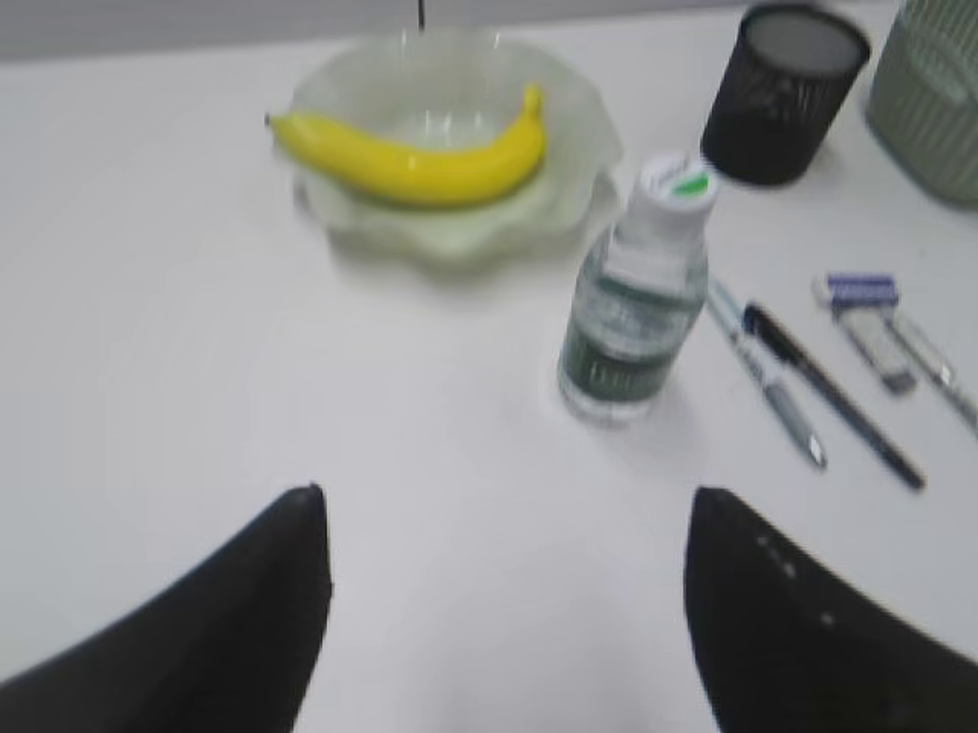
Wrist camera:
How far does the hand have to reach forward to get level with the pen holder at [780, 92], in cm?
38.6
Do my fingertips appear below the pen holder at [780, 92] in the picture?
Yep
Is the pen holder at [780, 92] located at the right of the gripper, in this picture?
Yep
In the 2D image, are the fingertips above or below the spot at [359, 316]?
Below
